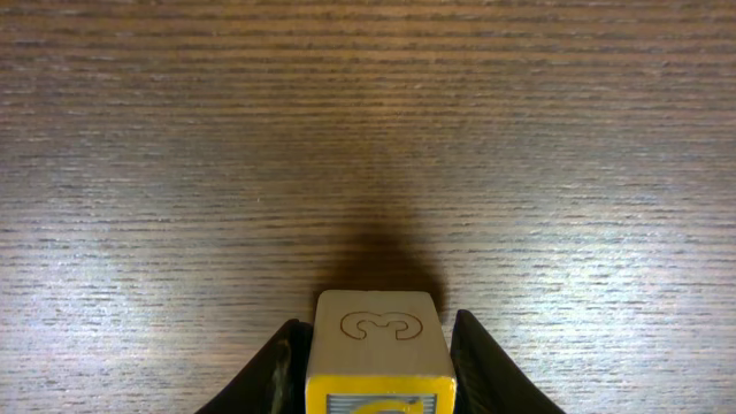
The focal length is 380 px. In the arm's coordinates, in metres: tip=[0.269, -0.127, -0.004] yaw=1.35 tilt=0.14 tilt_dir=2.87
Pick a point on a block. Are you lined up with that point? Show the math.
Block: at (380, 372)
Going straight down, the gripper lands at: (365, 339)
Error right in the image ~ 0.003 m
Error up in the image ~ 0.008 m, ignoring height (the point only appears below the landing spot because of the viewpoint)
Image right, in the arm's axes = (cos(yaw), sin(yaw)) = (cos(1.35), sin(1.35)) = (0.219, 0.976)
Image up, in the arm's axes = (-sin(yaw), cos(yaw)) = (-0.976, 0.219)
Move = error right * image right + error up * image up = 0.003 * (0.219, 0.976) + 0.008 * (-0.976, 0.219) = (-0.007, 0.005) m
New position = tip + move = (0.269, -0.127) + (-0.007, 0.005) = (0.262, -0.122) m
Length of the move = sqrt((-0.007)**2 + 0.005**2) = 0.009 m
Lined up (within 0.02 m)? 0.009 < 0.02, so yes
